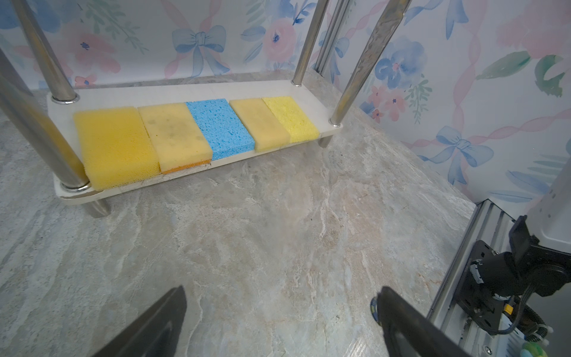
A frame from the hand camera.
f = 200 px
Depth estimate for point (506, 25), please.

~0.466 meters

Depth to point (52, 209), please.

~0.270 meters

Find the distance between point (236, 280) and point (52, 209).

~0.264 meters

Depth of point (482, 188) from the viewer?

~0.596 meters

What's the camera's distance to point (301, 34)?

~0.709 meters

